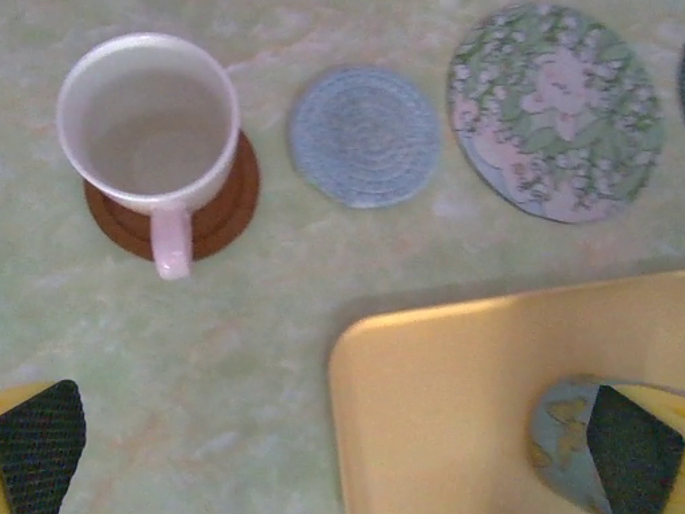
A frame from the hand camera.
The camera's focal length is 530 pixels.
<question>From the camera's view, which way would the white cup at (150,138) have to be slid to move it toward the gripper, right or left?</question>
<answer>right</answer>
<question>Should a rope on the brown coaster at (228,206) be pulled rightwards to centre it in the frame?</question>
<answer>yes</answer>
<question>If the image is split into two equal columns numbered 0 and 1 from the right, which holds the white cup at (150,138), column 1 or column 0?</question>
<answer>column 1</answer>
